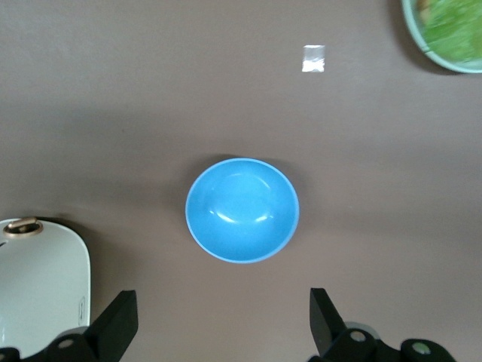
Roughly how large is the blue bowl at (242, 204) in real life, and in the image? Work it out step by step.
True span ≈ 14.2 cm
Opposite edges: (185, 210), (298, 210)
Span in the image = 298 − 185 = 113 px
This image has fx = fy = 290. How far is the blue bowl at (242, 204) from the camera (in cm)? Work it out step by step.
Distance = focal length × true span / span in the image = 290 × 14.2 / 113 = 36.4 cm
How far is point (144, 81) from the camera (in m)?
0.353
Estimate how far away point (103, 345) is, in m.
0.115
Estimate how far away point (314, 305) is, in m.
0.137
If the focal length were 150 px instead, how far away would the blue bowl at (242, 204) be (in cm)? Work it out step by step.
Distance = focal length × true span / span in the image = 150 × 14.2 / 113 = 18.8 cm
